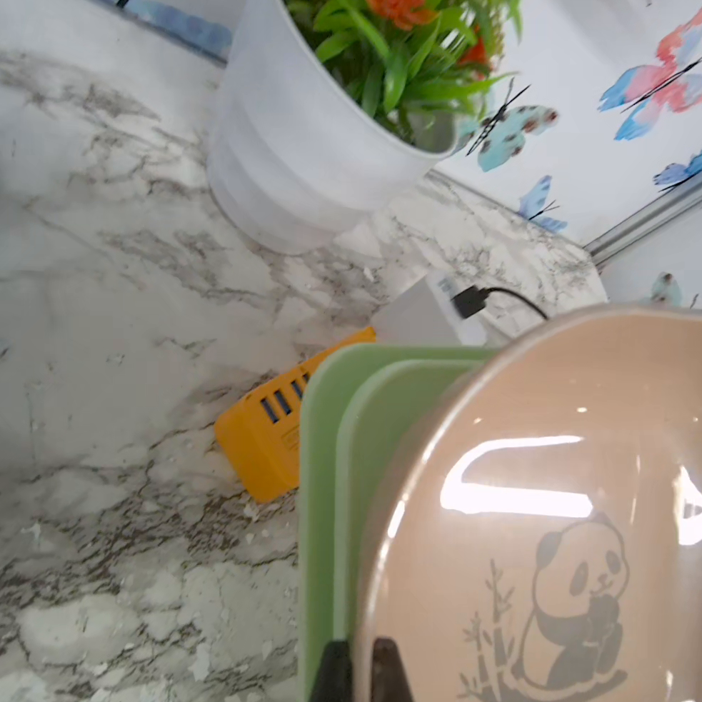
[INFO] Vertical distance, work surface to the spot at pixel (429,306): 2.9 in.
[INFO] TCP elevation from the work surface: 5.3 in.
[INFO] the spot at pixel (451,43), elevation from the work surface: 6.0 in.
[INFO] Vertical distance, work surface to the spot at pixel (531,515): 5.9 in.
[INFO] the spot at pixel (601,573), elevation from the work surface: 5.9 in.
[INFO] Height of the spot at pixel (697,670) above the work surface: 6.2 in.
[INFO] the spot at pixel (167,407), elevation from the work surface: 0.0 in.
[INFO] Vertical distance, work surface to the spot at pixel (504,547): 5.7 in.
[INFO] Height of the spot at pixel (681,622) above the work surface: 6.3 in.
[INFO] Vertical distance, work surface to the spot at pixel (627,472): 6.5 in.
